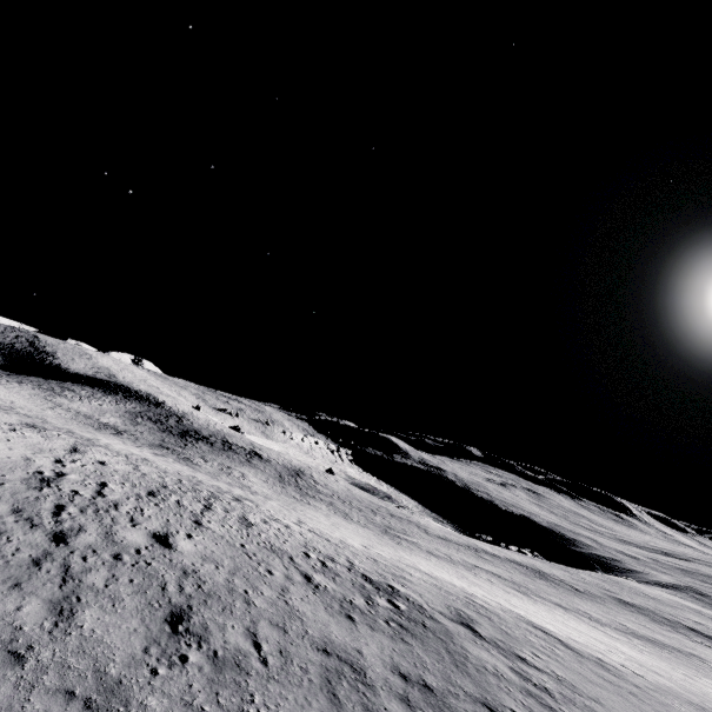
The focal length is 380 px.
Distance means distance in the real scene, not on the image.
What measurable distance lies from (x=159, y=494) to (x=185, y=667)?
11918mm

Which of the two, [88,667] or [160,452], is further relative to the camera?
[160,452]

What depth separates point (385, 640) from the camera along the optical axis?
11693mm

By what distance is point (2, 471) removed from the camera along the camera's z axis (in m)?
14.8

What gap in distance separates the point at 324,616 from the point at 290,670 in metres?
3.09

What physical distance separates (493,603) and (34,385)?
253 ft

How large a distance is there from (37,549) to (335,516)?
35418mm

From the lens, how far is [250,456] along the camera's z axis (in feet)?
215

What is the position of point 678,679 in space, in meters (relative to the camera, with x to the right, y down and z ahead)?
(16.94, 17.11, 19.49)

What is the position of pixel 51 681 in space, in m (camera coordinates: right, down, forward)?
(-5.46, 5.89, 6.86)

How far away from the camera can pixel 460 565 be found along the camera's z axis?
36195 mm

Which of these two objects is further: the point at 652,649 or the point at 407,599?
the point at 652,649

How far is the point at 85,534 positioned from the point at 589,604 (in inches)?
1826

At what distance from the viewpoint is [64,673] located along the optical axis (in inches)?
280

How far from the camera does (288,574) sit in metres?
14.3

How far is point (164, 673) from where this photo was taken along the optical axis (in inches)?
308

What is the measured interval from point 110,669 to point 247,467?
5182 cm

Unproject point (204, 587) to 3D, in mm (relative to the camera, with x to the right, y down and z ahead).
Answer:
(-4548, 7033, 11397)

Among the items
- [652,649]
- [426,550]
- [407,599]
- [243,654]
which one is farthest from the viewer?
[426,550]

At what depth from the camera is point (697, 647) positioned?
1326 inches

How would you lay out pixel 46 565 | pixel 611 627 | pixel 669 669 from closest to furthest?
pixel 46 565 → pixel 669 669 → pixel 611 627

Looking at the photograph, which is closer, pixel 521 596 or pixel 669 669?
pixel 669 669

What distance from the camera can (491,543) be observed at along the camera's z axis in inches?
2660
